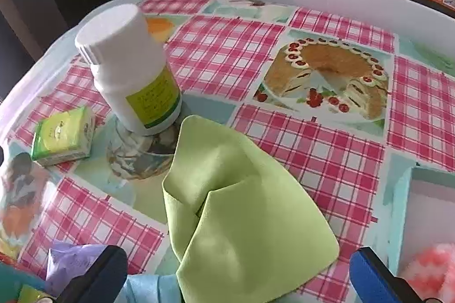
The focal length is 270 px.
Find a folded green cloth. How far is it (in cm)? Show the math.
Pixel: (244, 211)
Edges: (177, 281), (291, 174)
Apparent size = √((291 - 177)² + (281 - 174)²) = 156 px
True size ≈ 9.3 cm
Depth = focal length × true size / apparent size = 270 × 9.3 / 156 = 16.1 cm
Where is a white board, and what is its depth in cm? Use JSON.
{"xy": [344, 2], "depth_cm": 28.8}
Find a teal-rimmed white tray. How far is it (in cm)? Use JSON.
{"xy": [400, 211], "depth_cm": 13.3}
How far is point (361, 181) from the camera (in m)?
0.174
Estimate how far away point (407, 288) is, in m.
0.071
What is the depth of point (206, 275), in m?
0.142
